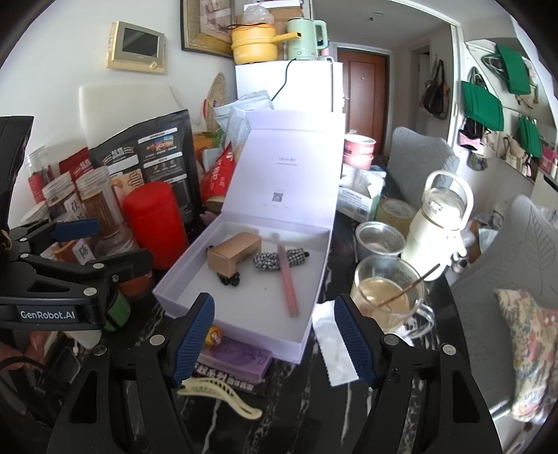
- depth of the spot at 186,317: 9 centimeters
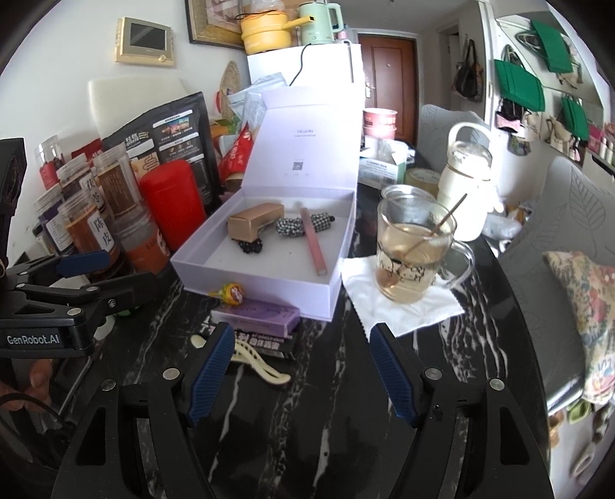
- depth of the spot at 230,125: 61 centimeters
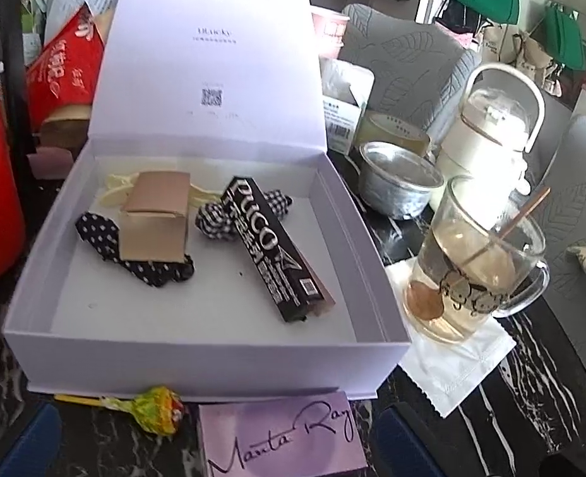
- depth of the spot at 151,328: 23 centimeters
